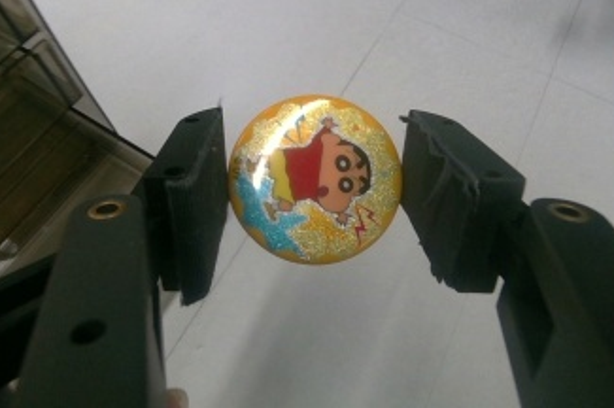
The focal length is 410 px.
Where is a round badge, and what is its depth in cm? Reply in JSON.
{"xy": [312, 165], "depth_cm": 9.2}
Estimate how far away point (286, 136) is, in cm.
9.4
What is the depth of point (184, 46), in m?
0.223
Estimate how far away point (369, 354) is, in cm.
15.8
